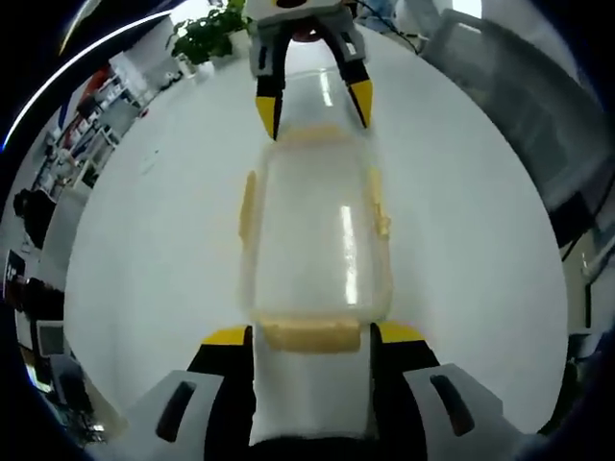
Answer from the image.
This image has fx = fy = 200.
Need the closer of point 377,92 and point 256,100 to the camera.
Answer: Between point 377,92 and point 256,100, the one that comes first in depth is point 256,100.
Depth check: which is nearer the camera, the white table at 144,251 or point 208,127?
Answer: Of point 208,127 and the white table at 144,251, the one nearer the lens is the white table at 144,251.
is point 396,256 behind point 324,104 depth-wise
Answer: no
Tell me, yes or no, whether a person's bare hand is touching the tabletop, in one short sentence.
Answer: No, no bare hand is touching the tabletop.
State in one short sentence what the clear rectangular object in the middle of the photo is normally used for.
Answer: It looks like a plastic storage container, which is normally used for holding food or other items.
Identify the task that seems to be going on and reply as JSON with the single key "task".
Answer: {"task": "handling a clear plastic container with yellowish clips using robotic grippers"}
